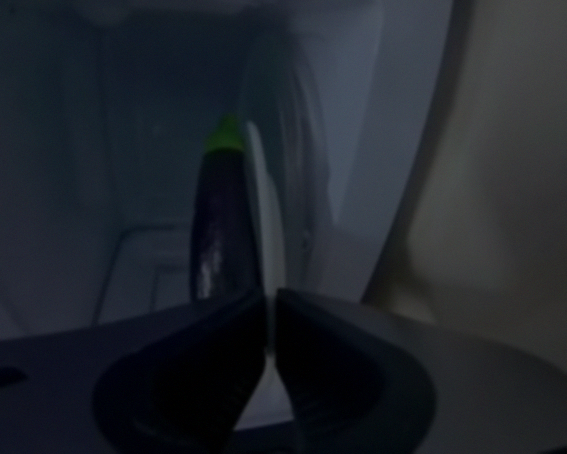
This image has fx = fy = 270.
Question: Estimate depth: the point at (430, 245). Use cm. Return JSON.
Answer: {"answer_cm": 12.8}

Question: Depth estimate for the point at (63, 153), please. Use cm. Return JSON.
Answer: {"answer_cm": 20.4}

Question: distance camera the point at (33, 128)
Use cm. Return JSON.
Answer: {"answer_cm": 15.5}

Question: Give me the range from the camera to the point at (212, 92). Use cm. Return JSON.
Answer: {"answer_cm": 27.3}

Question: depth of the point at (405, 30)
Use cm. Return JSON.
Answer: {"answer_cm": 7.2}

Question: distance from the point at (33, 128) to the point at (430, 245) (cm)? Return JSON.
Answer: {"answer_cm": 27.4}

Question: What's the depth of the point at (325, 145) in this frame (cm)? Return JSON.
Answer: {"answer_cm": 12.1}

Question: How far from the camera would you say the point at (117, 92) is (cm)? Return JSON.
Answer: {"answer_cm": 24.3}

